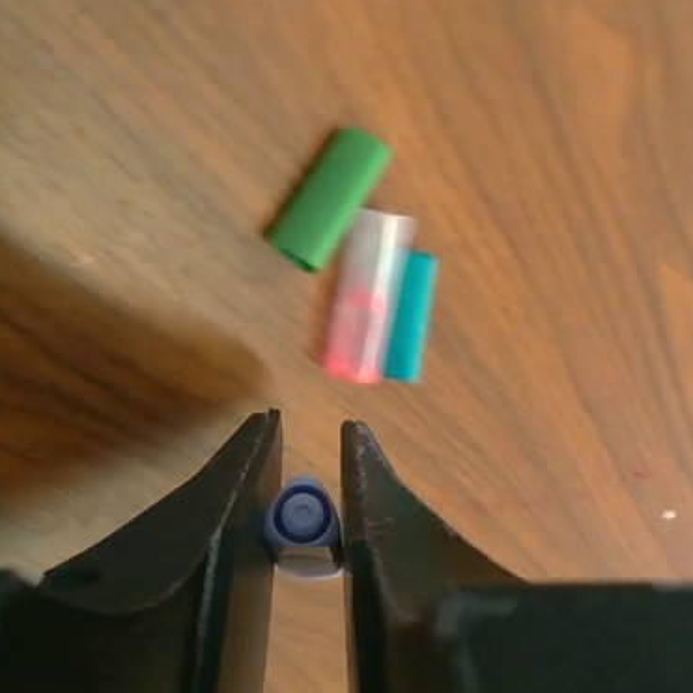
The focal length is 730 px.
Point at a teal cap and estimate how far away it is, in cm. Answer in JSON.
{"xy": [411, 316], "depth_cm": 16.9}
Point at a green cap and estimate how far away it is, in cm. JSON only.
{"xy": [329, 198], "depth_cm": 14.8}
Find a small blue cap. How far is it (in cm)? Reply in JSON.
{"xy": [301, 518], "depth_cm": 12.1}
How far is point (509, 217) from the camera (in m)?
0.197
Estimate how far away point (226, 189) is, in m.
0.143
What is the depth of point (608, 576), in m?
0.289
